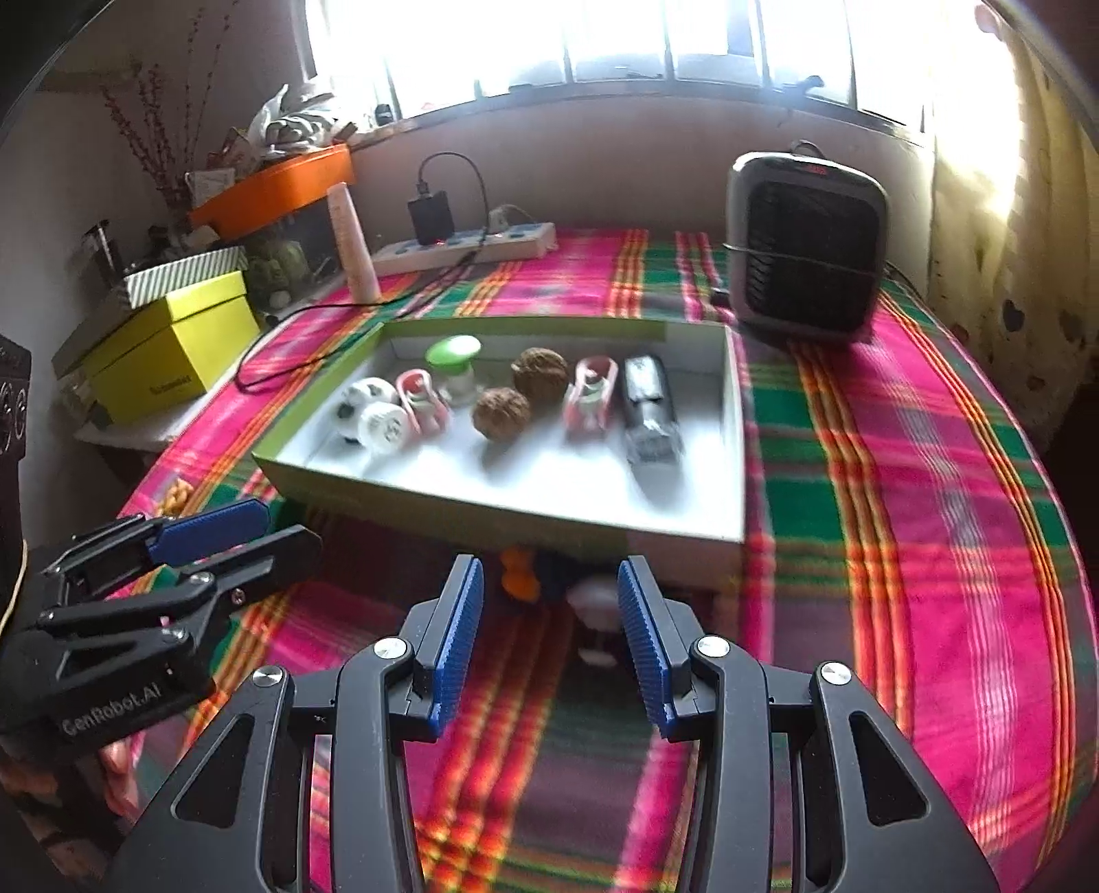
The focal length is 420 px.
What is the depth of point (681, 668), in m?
0.072
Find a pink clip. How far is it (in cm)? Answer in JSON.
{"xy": [589, 395], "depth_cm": 21.9}
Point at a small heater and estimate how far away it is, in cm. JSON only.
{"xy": [807, 221], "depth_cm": 20.1}
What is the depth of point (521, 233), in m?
0.439
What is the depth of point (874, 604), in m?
0.128
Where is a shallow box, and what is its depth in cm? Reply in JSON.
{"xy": [547, 488], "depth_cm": 19.9}
